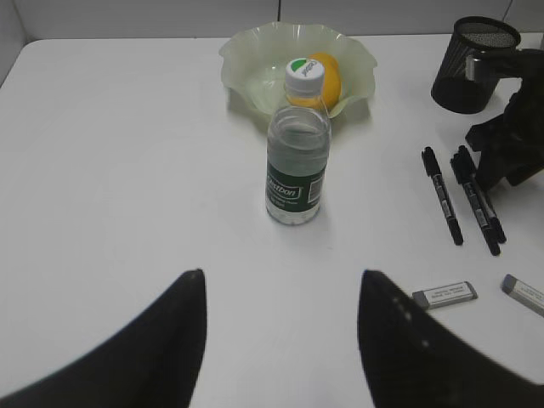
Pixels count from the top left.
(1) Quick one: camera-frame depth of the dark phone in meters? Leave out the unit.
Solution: dark phone not visible
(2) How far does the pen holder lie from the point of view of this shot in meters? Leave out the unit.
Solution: 0.560
